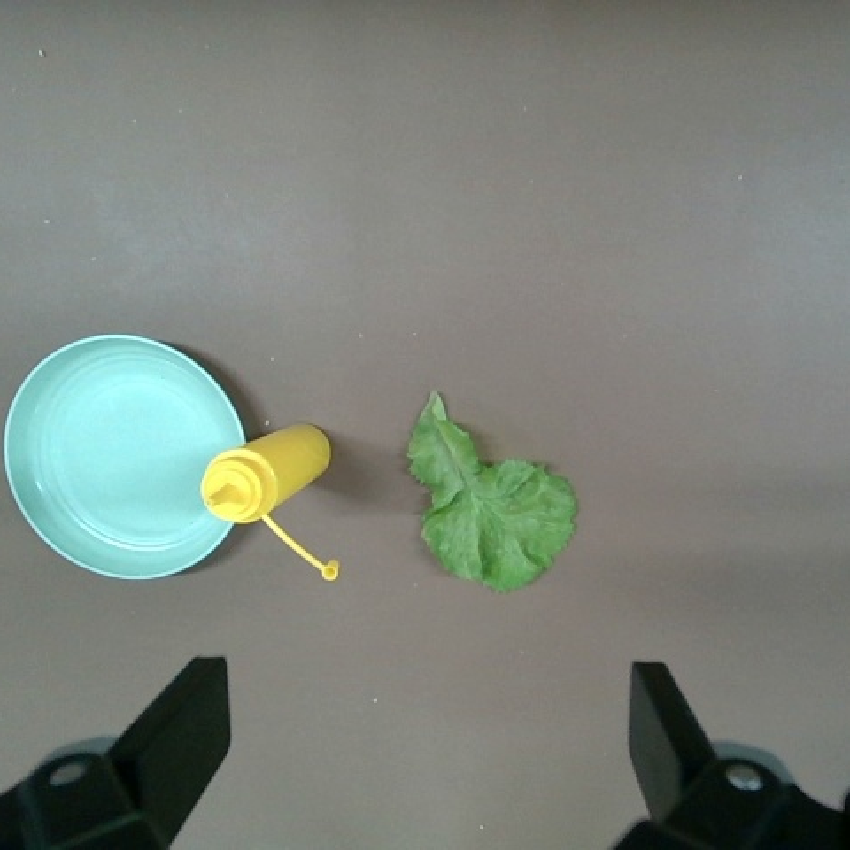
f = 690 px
**Can you say whether the leaf at (498, 523) must move left to come in line with the gripper, which is not moving? (Y/N)**
Y

**Moving the leaf at (498, 523) horizontally to reach the yellow bottle at (250, 479): right or left?**
Left

**If we drive the gripper forward 15 inches, do the fingertips stop short of the point where they'd be even with the yellow bottle at (250, 479)? (Y/N)**
N

